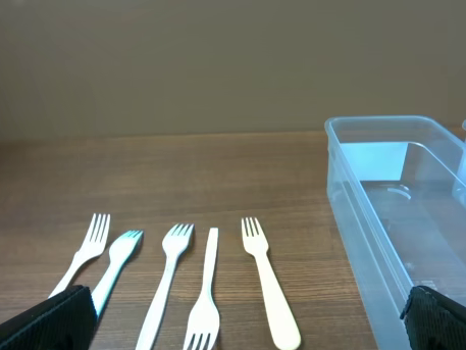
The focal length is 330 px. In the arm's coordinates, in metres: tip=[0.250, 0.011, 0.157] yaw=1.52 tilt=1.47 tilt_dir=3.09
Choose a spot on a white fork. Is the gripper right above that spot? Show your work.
White fork: at (203, 327)
Spot straight below the gripper: below the picture
Offset right in the picture ≈ -0.045 m
Offset up in the picture ≈ 0.108 m
Picture right, in the arm's axes = (cos(yaw), sin(yaw)) = (cos(1.52), sin(1.52)) = (0.051, 0.999)
Picture up, in the arm's axes = (-sin(yaw), cos(yaw)) = (-0.999, 0.051)
Move = offset right × picture right + offset up × picture up = -0.045 × (0.051, 0.999) + 0.108 × (-0.999, 0.051) = (-0.110, -0.039) m
New position = tip + move = (0.250, 0.011) + (-0.110, -0.039) = (0.140, -0.028) m
Distance to move = √((-0.110)² + (-0.039)²) = 0.117 m
Lined up (within 0.02 m)? 0.117 ≥ 0.02, so no
